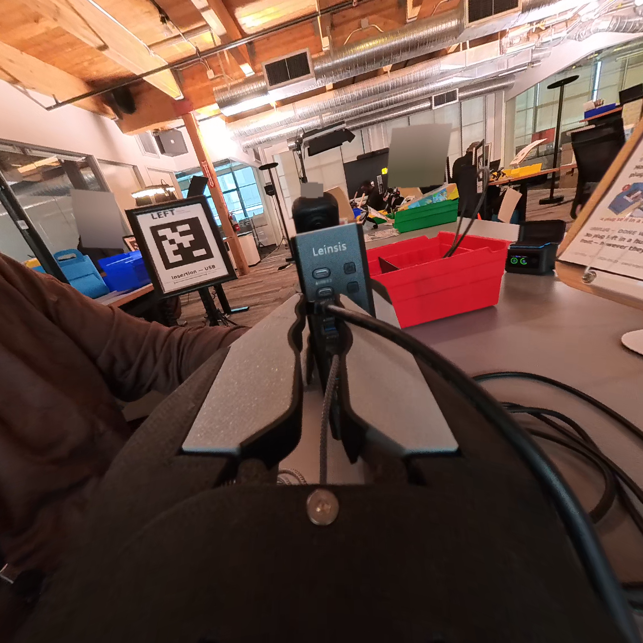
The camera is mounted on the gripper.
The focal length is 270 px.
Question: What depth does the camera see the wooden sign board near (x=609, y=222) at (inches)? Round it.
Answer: Looks like 11 inches.

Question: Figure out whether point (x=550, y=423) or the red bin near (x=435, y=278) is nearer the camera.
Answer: point (x=550, y=423)

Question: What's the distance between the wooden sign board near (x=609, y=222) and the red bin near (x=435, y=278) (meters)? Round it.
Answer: The distance is about 0.18 meters.

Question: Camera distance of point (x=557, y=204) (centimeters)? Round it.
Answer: Point (x=557, y=204) sits about 486 centimeters away.

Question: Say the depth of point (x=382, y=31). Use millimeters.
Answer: Its depth is about 3931 millimeters.

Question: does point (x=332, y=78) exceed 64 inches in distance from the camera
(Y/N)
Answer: Y

